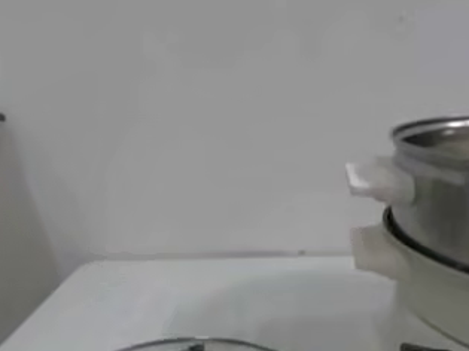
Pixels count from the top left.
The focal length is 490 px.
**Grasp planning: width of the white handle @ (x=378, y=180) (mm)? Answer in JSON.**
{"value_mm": 47}

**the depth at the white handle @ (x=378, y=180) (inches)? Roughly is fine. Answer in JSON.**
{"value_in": 14}

